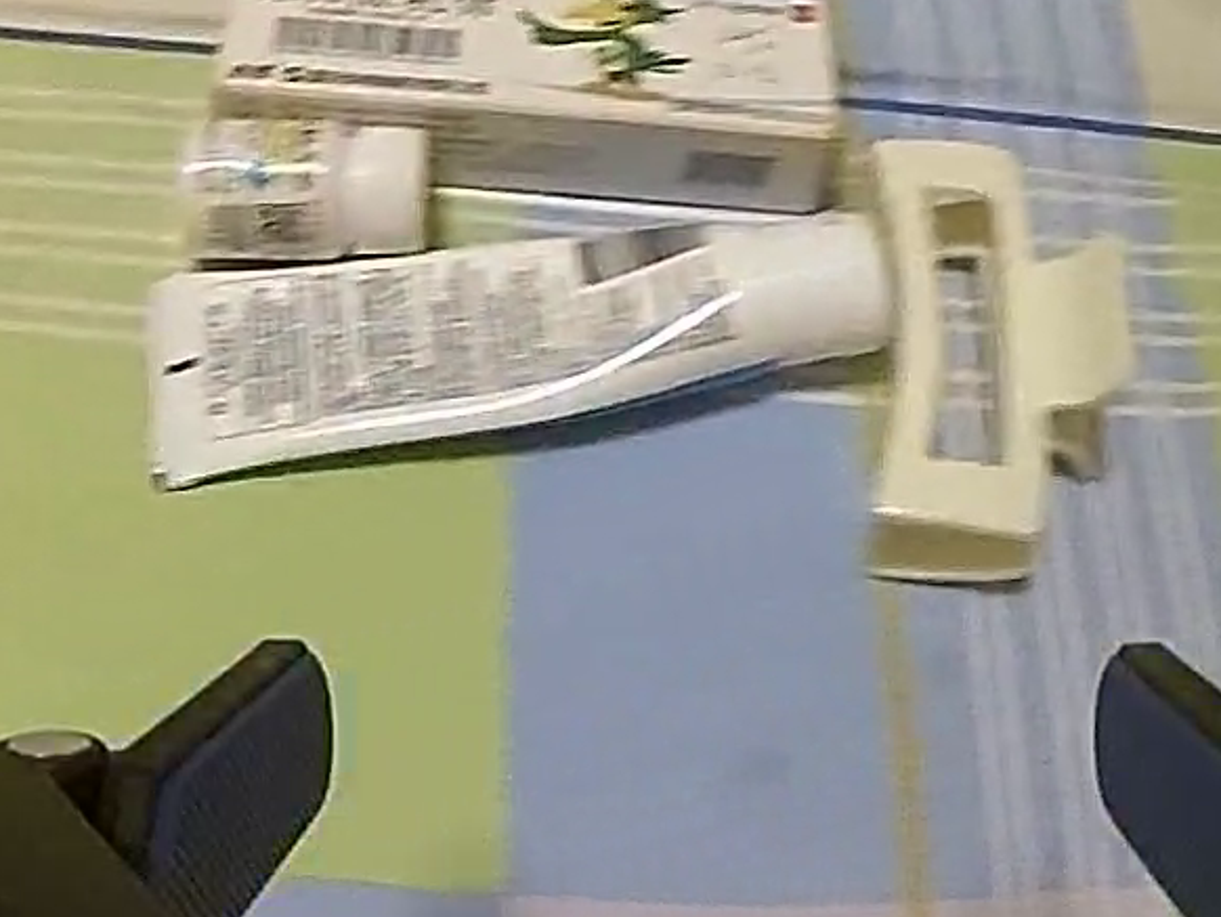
A card covers exactly one half of the image, right or left. Which half must it be if the white tube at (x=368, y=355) is showing? Return JSON.
Answer:
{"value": "right"}
In normalised coordinates running from -1 at the left edge to +1 at the right edge, is the white tube's horizontal coordinate negative or positive? Return JSON.
Answer:
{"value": "negative"}
